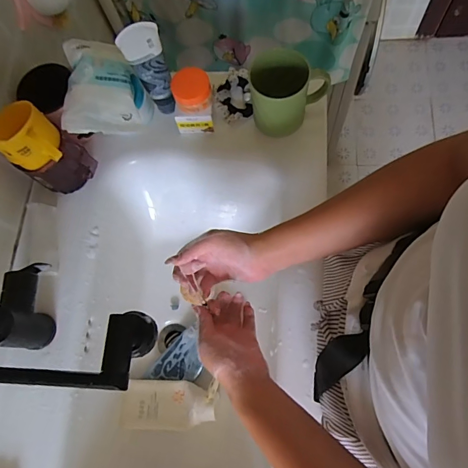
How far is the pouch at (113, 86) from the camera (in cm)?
58.3
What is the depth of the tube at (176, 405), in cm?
61.5
